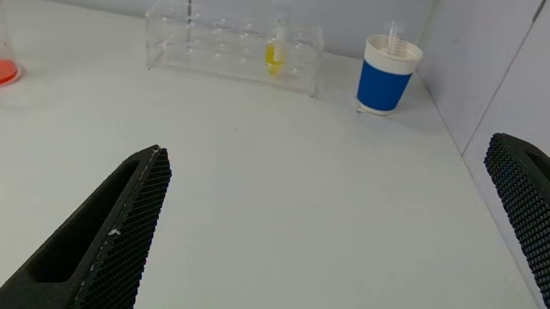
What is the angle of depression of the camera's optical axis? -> About 36°
